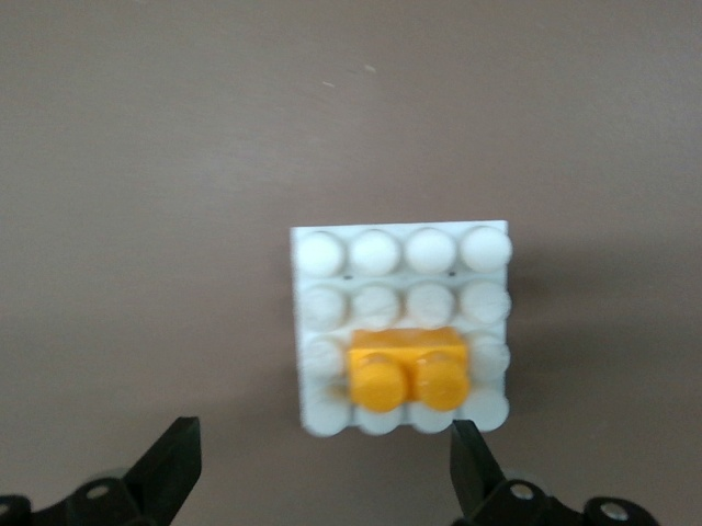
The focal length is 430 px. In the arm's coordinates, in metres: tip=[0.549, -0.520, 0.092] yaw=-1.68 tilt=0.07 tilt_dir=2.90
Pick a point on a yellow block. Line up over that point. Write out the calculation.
Yellow block: at (407, 370)
Spot straight below the gripper: (338, 349)
Gap right in the picture: about 0.037 m
Gap up in the picture: about -0.001 m
Picture right, in the arm's axes = (cos(yaw), sin(yaw)) = (cos(-1.68), sin(-1.68)) = (-0.109, -0.994)
Picture up, in the arm's axes = (-sin(yaw), cos(yaw)) = (0.994, -0.109)
Move = gap right * picture right + gap up * picture up = 0.037 * (-0.109, -0.994) + (-0.001) * (0.994, -0.109) = (-0.005, -0.037) m
Goal = tip + move = (0.549, -0.520) + (-0.005, -0.037) = (0.544, -0.557) m
Distance to move = sqrt((-0.005)^2 + (-0.037)^2) = 0.037 m
Lined up before the move (within 0.02 m)? 0.037 >= 0.02, so no
